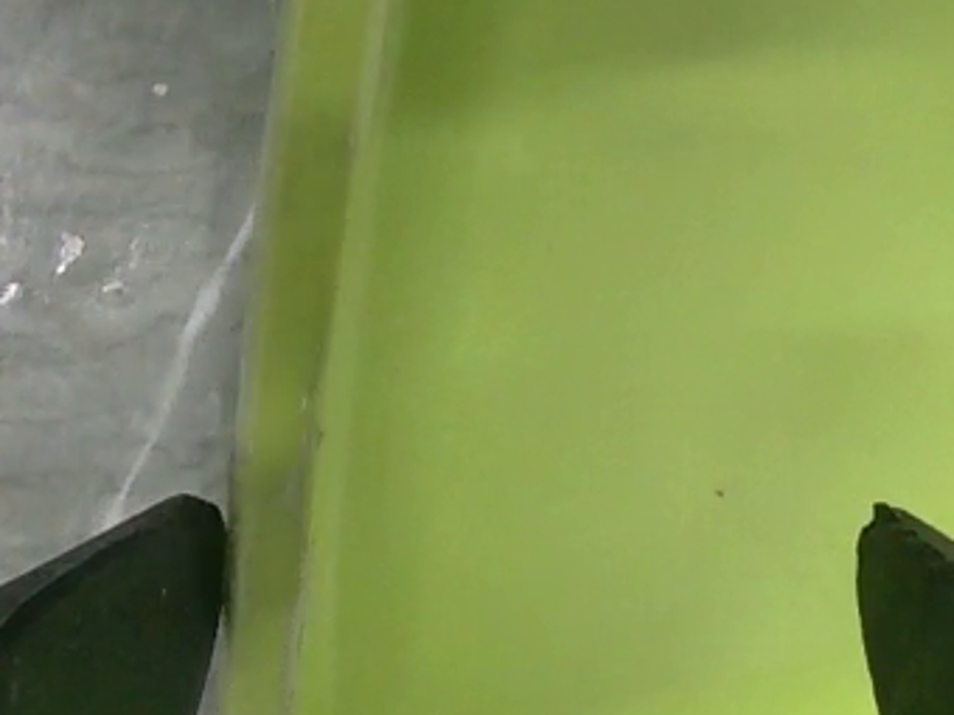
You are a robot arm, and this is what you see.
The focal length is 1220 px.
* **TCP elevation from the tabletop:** 9.8 centimetres.
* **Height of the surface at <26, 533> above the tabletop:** 0.0 centimetres.
